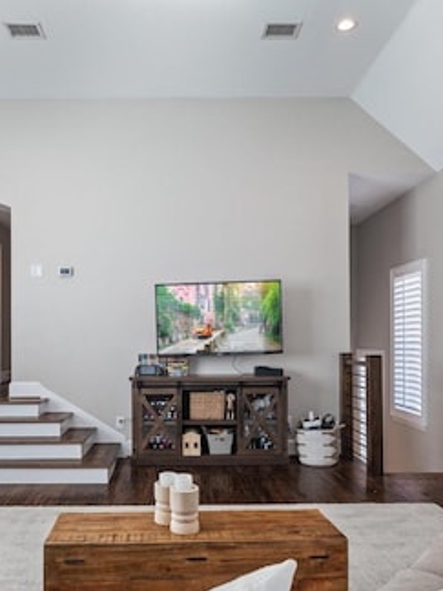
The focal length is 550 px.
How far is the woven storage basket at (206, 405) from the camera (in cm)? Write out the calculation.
Edge pixels: (188, 405), (225, 405)
Real span ≈ 34.4 cm
Span in pixels = 225 - 188 = 37 px
Depth = focal length · real span / span in pixels = 550 · 34.4 / 37 = 511.4 cm
